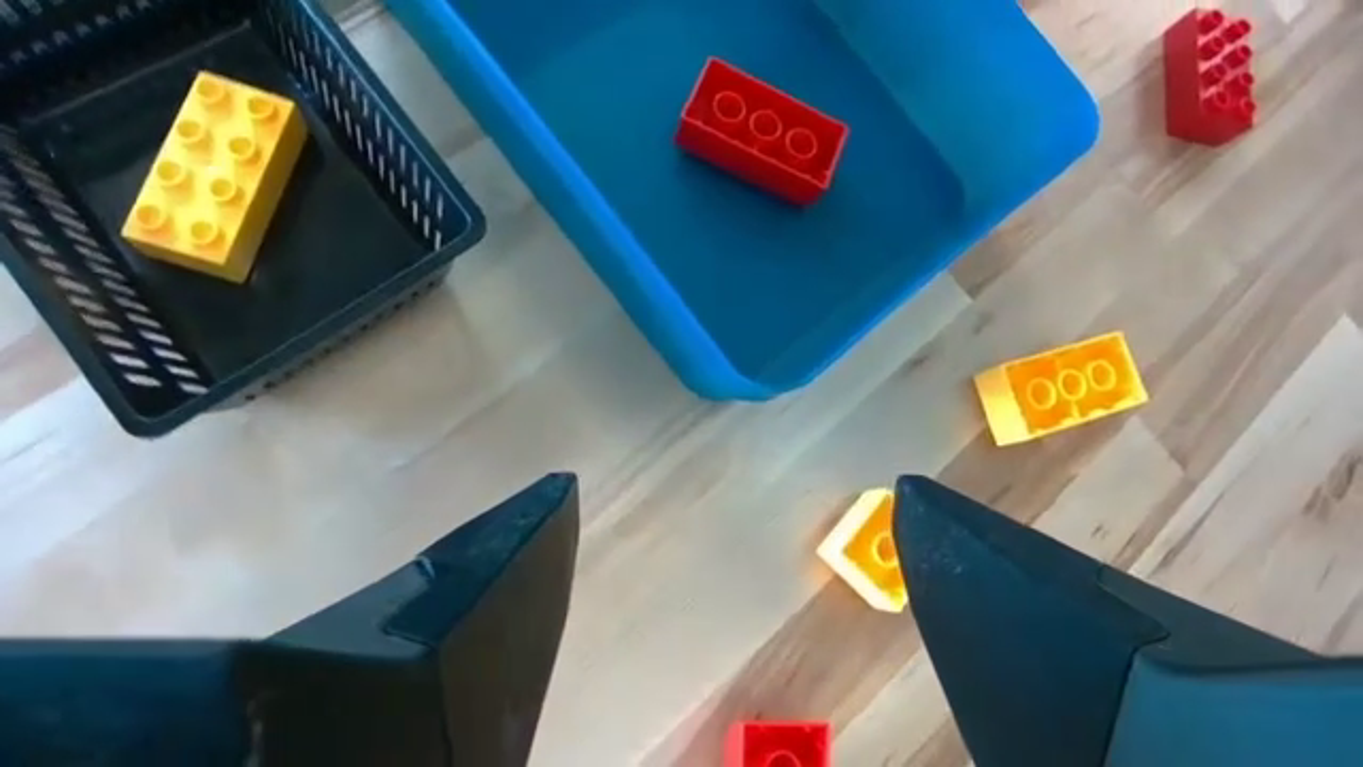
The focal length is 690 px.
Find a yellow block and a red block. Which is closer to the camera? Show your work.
Yellow block: pixel (209, 145), depth: about 23.2 cm
Red block: pixel (761, 128), depth: about 28.5 cm
Comparison: 23.2 < 28.5
Closer: yellow block
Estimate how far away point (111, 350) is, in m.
0.19
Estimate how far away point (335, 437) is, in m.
0.24
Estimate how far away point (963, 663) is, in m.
0.09
